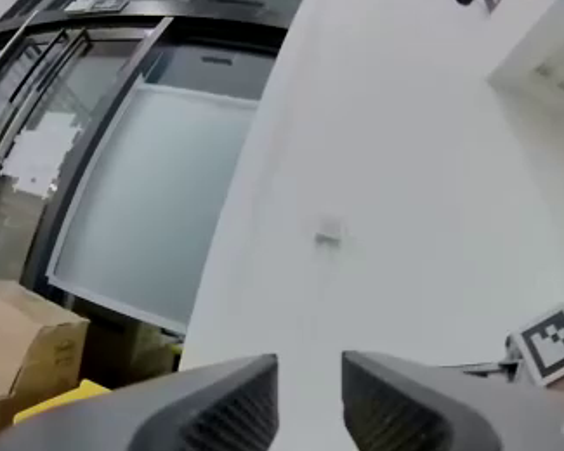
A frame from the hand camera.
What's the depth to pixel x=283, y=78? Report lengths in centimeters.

About 104.6 centimeters.

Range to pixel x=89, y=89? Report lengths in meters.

About 1.421 meters.

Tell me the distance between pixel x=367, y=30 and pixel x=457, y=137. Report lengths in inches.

About 30.5 inches.

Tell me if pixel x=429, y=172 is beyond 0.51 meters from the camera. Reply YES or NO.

YES.

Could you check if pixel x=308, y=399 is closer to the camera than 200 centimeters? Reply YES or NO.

YES.

